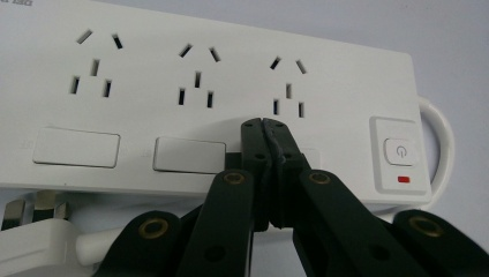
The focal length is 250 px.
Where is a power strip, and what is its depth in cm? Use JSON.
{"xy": [135, 84], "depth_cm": 10.9}
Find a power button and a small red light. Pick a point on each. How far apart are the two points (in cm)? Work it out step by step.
Power button: at (401, 152), depth ≈ 12.4 cm
Small red light: at (403, 179), depth ≈ 12.1 cm
Difference in the image plane ≈ 1.3 cm
Depth difference = 12.4 - 12.1 = 0.3 cm
Straight-line distance = √(difference in the image plane² + depth difference²) = √(1.3² + 0.3²) = 1.3 cm
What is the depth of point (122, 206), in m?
0.119
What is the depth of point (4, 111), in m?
0.096
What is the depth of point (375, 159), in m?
0.122
